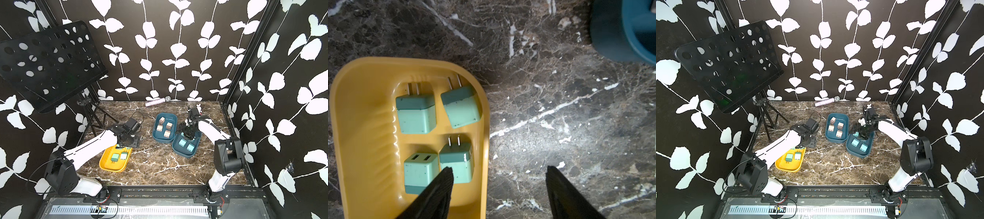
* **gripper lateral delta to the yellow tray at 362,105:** 16.2 centimeters left
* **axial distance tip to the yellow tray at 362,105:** 7.5 centimeters
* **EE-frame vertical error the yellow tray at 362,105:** 0.9 centimeters up
